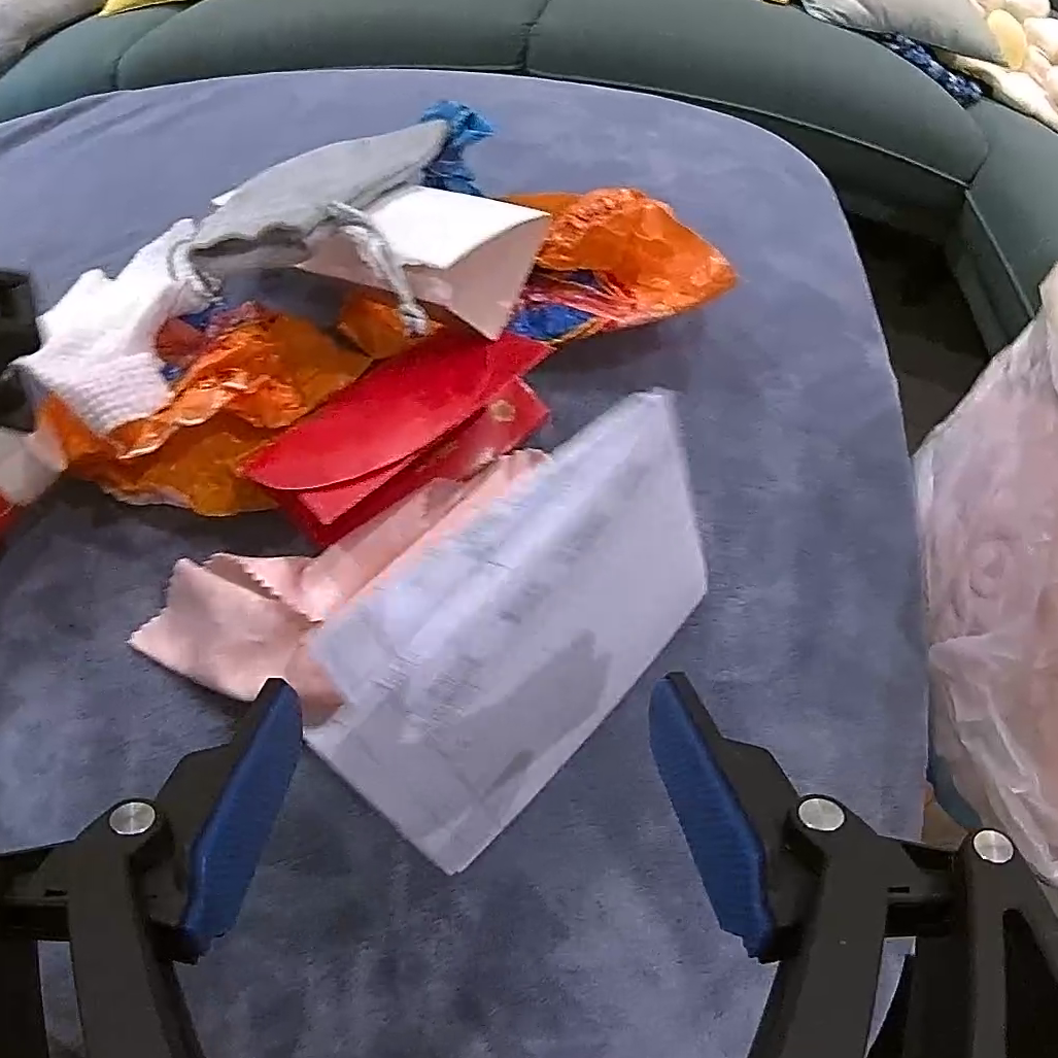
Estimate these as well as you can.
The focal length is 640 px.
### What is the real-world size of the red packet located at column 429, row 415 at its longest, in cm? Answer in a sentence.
It's about 8.9 centimeters long.

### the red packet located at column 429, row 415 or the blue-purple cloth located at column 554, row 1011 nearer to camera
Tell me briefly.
The blue-purple cloth, it seems.

